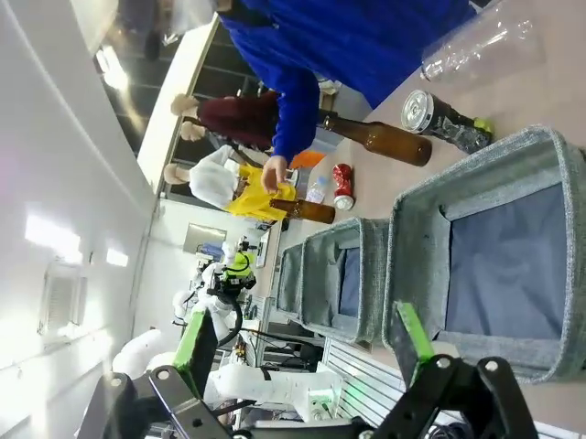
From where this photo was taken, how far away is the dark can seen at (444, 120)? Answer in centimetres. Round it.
roughly 37 centimetres

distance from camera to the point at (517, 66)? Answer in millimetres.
roughly 347 millimetres

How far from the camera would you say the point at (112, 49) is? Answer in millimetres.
roughly 2704 millimetres

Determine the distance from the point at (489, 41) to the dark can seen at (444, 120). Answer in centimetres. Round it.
roughly 20 centimetres

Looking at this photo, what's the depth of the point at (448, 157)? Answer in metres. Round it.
roughly 0.50 metres

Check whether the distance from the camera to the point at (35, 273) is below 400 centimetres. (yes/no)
yes

